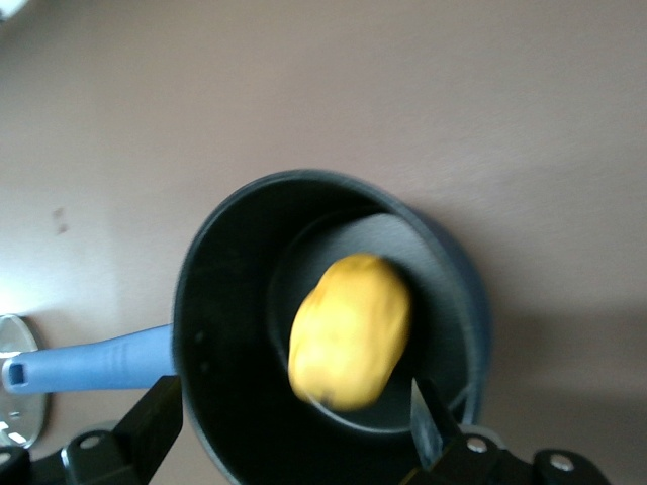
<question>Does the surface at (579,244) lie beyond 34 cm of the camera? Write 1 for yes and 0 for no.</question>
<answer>0</answer>
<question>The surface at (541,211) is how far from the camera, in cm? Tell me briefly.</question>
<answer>Looks like 21.3 cm.</answer>
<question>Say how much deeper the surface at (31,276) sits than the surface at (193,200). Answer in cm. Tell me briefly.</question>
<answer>by 13.4 cm</answer>
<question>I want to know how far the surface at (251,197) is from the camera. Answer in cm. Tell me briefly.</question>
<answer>21.1 cm, roughly.</answer>
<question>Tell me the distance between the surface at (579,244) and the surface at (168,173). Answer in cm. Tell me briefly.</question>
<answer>33.0 cm or so.</answer>
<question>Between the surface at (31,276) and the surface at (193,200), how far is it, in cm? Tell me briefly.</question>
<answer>Roughly 29.2 cm.</answer>
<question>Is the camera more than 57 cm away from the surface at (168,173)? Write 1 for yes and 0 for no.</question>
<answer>0</answer>
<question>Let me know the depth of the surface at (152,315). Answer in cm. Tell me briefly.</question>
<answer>Close to 37.2 cm.</answer>
